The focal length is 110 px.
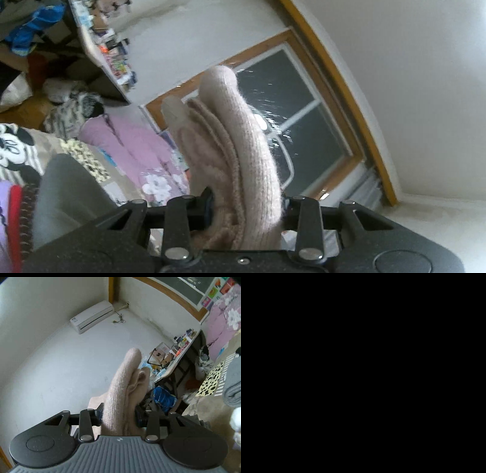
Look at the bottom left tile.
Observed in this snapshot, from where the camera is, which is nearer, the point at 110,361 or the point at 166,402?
the point at 166,402

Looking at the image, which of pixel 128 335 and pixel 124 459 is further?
pixel 128 335

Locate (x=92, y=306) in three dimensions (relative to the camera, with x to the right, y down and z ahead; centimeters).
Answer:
(-48.6, -133.0, 171.0)

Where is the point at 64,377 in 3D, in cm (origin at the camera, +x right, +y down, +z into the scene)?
(-80.4, -2.2, 152.0)

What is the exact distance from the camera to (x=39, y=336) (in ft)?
4.827

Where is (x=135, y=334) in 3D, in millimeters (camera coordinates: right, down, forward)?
(268, -744, 1778)

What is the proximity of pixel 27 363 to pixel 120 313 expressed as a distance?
201.8cm

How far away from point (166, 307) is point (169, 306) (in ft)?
0.227

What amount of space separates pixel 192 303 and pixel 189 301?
4.6cm

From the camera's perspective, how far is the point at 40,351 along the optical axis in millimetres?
1605

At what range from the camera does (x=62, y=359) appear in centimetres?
159.6

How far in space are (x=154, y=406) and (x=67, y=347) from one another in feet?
5.141

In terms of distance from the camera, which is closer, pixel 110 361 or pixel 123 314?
pixel 110 361

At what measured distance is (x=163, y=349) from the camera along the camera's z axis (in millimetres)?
1641

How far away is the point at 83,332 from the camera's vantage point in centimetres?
176.3

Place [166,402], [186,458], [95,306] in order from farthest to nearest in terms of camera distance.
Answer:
[95,306] → [166,402] → [186,458]

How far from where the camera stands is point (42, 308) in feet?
3.749

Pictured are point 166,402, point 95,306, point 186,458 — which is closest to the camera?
point 186,458

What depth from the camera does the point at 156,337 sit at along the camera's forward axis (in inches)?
69.71

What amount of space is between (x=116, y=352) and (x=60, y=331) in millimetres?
1144

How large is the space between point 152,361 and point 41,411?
1.813 metres

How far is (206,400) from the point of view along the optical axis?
0.435m

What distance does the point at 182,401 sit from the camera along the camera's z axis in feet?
3.327
